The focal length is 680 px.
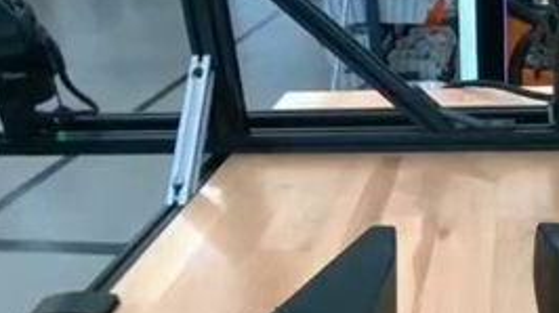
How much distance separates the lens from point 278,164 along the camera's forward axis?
0.667m

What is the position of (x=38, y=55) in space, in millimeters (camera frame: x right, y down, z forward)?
(-237, -102, 731)

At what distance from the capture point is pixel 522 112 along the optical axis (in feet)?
2.138

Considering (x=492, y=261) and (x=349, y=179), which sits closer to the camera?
(x=492, y=261)

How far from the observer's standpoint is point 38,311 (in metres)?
0.482

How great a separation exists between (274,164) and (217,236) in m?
0.133

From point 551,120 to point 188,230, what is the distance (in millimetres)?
346

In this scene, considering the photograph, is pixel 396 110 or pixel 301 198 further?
pixel 396 110

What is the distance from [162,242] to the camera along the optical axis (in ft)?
1.850

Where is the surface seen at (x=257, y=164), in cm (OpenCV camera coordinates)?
(-1.9, 0.8, 67.5)

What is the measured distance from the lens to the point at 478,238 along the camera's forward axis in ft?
1.607

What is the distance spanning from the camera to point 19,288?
2.208m

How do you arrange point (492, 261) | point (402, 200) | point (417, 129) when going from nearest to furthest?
point (492, 261) → point (402, 200) → point (417, 129)

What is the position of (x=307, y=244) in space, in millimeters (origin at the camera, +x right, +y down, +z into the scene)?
(23, 67, 522)

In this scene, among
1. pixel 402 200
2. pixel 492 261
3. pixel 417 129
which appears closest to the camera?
pixel 492 261

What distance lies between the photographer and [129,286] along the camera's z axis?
511 millimetres

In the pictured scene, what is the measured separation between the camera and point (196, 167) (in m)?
0.643

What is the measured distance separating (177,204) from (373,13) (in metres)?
2.204

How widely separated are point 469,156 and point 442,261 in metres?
0.175

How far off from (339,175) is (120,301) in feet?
0.734

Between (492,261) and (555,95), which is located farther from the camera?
(555,95)

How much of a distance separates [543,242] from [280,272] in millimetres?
407

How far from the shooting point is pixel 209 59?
0.671 meters
